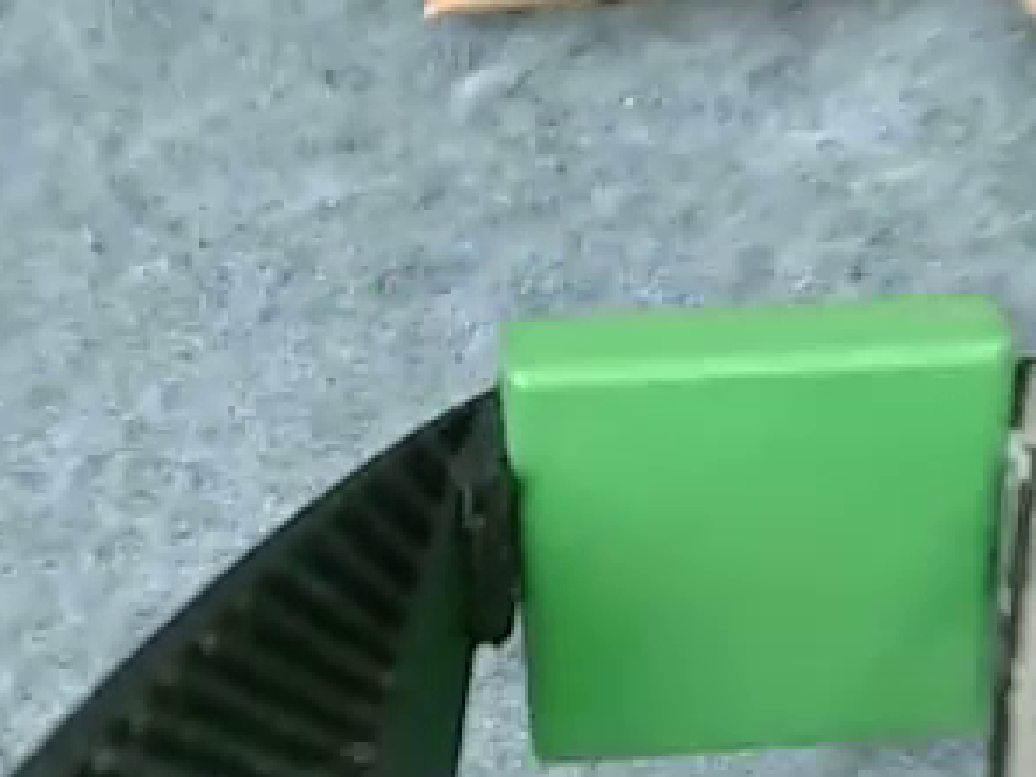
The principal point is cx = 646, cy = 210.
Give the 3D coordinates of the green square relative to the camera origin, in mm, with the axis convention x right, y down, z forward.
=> (9, 21, 119)
